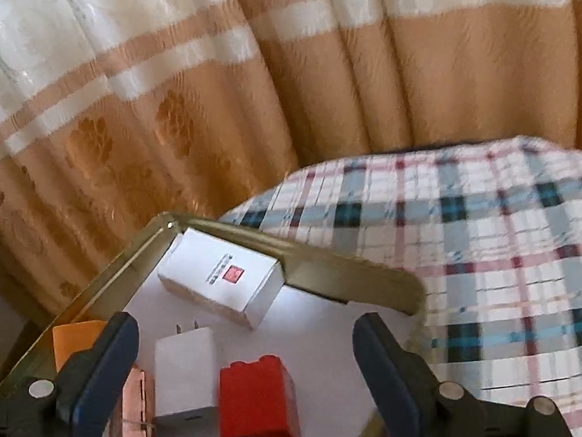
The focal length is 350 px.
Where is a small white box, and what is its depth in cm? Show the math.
Pixel: (232, 279)
Edge pixels: (206, 307), (235, 245)
Size in the image = √((235 − 206)² + (307 − 245)²) = 68 px
Physical size ≈ 4.4 cm
Depth = focal length × physical size / size in the image = 350 × 4.4 / 68 = 22.6 cm
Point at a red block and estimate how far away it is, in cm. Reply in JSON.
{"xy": [257, 391], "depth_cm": 15.0}
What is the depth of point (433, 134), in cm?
30.7
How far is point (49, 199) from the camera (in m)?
0.606
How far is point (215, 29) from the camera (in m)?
0.319
